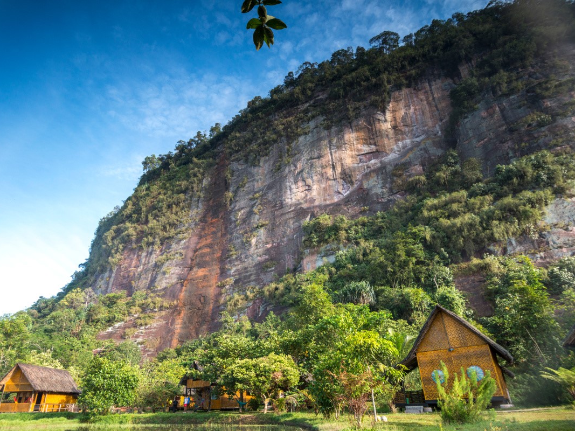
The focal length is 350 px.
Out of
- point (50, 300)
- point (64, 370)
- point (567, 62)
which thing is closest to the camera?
point (64, 370)

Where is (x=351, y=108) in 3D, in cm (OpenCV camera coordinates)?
(764, -1291, 4217)

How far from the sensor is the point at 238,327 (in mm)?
33859

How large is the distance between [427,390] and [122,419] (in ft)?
51.7

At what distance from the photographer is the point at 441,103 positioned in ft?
130

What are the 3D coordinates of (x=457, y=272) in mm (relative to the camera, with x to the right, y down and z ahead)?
(11988, 4051, 25122)

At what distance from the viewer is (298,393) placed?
16662mm

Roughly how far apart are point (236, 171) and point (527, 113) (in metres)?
33.7

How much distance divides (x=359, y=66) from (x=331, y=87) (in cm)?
430

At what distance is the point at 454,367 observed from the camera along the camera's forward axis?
13.9 metres

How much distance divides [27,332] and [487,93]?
47692 millimetres

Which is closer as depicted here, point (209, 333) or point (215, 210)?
point (209, 333)

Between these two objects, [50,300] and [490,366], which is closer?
[490,366]

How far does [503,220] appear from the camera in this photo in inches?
990

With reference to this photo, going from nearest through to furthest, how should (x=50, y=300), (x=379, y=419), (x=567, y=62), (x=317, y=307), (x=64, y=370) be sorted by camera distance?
(x=379, y=419)
(x=317, y=307)
(x=64, y=370)
(x=567, y=62)
(x=50, y=300)

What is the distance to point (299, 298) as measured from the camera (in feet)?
92.7

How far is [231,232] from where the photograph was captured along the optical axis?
4508cm

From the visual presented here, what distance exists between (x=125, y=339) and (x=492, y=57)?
50.2 metres

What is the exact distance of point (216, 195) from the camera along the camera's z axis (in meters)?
49.9

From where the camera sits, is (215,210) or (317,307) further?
(215,210)

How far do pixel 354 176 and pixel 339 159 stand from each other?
9.52 ft

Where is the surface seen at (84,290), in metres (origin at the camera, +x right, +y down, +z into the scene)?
(-31.11, 11.44, 52.14)

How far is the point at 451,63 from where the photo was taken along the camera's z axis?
40381mm
